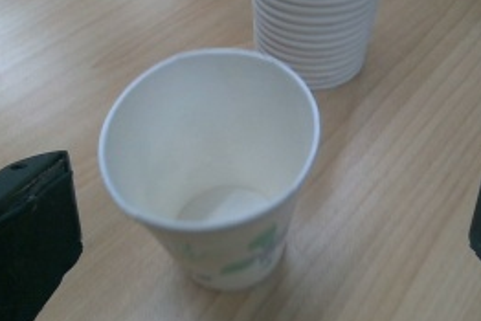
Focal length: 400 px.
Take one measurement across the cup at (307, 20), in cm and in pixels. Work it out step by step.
Actual span ≈ 6.8 cm
Endpoints: (254, 20), (373, 20)
Span in the image = 373 - 254 = 119 px
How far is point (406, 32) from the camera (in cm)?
27.8
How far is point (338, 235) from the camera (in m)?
0.190
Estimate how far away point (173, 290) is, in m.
0.178
